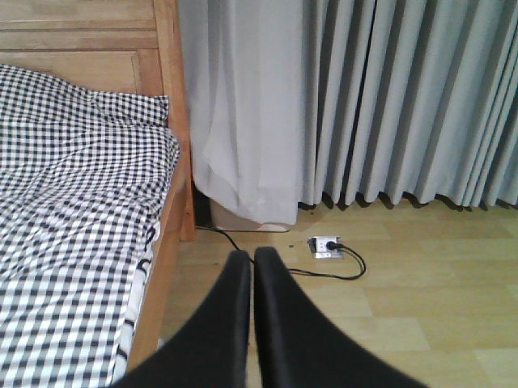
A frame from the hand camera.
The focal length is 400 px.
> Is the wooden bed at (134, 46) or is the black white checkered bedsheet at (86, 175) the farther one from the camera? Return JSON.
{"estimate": "wooden bed"}
